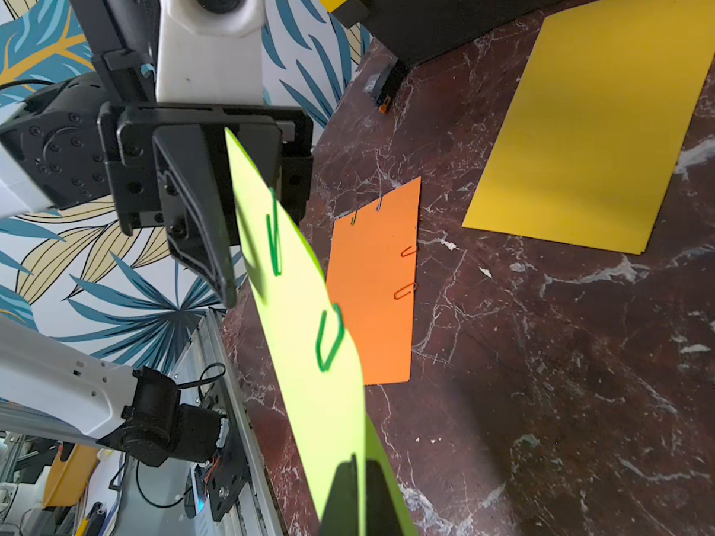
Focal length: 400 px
Q: Distance and direction, both horizontal and vertical, from the gripper's aim to the yellow sheet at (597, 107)?
Options: right by 18cm, up by 4cm | left by 18cm, up by 4cm | right by 18cm, down by 4cm | left by 18cm, down by 4cm
A: right by 18cm, up by 4cm
Q: Forward gap along the gripper's axis between gripper tips and the yellow sheet?
Options: 39cm | 18cm | 26cm | 59cm
A: 26cm
Q: In its own camera frame, must the tool tip rise or drop to point straight at the green paperclips?
Options: down | up
A: up
Q: How far ahead of the fingertips is the green paperclips, measured along the gripper's pointing direction? (Unit: cm) No need to be exact.
A: 2cm
